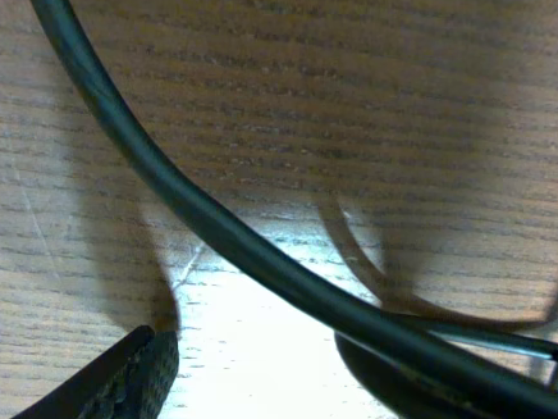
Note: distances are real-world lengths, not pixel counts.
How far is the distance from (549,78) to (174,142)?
7.2 centimetres

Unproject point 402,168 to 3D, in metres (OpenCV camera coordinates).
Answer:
(0.025, -0.008, 0.083)

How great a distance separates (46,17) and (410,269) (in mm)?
85

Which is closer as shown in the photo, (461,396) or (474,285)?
(461,396)

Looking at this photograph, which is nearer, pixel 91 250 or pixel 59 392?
pixel 59 392

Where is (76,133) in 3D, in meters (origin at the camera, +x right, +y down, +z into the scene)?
(-0.038, -0.014, 0.076)

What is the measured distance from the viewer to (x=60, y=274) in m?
0.090

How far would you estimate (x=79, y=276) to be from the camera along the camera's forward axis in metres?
0.090

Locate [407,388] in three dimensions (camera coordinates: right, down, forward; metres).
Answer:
(0.022, 0.030, 0.070)

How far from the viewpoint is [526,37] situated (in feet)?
0.241

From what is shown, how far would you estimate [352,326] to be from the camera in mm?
75

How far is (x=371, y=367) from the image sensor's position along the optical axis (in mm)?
88

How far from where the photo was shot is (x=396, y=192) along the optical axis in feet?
0.281

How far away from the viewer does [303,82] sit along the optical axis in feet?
0.245

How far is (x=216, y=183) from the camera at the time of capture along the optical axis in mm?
82

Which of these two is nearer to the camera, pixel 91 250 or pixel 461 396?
pixel 461 396

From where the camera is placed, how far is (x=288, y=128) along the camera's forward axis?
7.8cm

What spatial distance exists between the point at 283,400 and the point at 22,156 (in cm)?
8.5

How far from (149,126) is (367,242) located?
51mm

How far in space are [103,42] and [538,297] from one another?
0.359 feet
